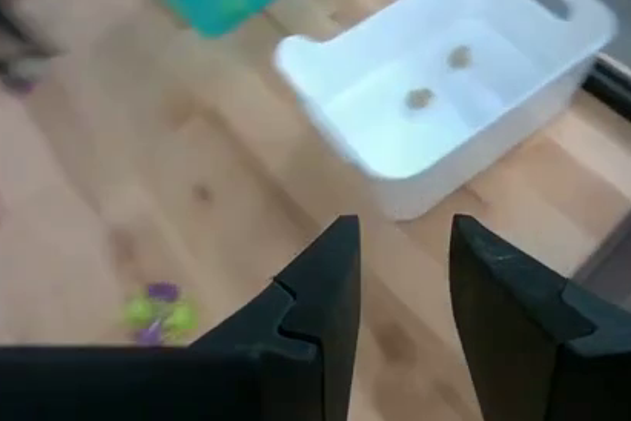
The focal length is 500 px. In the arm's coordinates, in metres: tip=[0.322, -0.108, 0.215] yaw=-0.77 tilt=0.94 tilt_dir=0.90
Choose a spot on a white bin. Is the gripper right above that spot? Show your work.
White bin: pixel (426, 91)
Where the gripper would land: (435, 390)
Gap right in the image ≈ 0.007 m
Gap up in the image ≈ 0.209 m
Image right, in the arm's axes = (cos(yaw), sin(yaw)) = (cos(-0.77), sin(-0.77)) = (0.718, -0.696)
Image up, in the arm's axes = (-sin(yaw), cos(yaw)) = (0.696, 0.718)
Move = gap right * image right + gap up * image up = 0.007 * (0.718, -0.696) + 0.209 * (0.696, 0.718) = (0.150, 0.145) m
New position = tip + move = (0.322, -0.108) + (0.150, 0.145) = (0.472, 0.037) m
Length of the move = sqrt(0.150^2 + 0.145^2) = 0.209 m
Lined up (within 0.02 m)? 0.209 >= 0.02, so no
